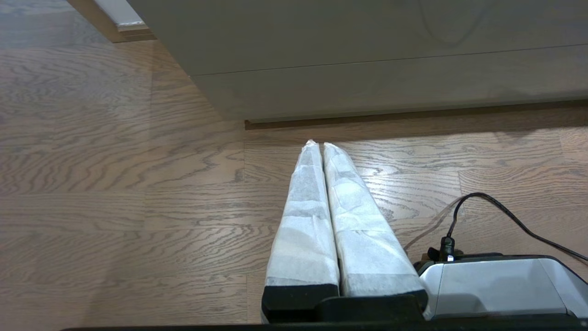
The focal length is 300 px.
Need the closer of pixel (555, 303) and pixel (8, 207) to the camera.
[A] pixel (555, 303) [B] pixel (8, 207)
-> A
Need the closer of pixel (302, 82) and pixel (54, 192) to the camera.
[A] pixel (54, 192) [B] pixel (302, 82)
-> B
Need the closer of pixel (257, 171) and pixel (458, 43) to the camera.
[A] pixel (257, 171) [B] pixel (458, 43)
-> B
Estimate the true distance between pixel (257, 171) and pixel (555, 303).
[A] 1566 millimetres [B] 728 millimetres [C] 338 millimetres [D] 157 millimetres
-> B
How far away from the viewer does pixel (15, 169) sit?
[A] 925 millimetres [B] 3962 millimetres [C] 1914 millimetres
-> A
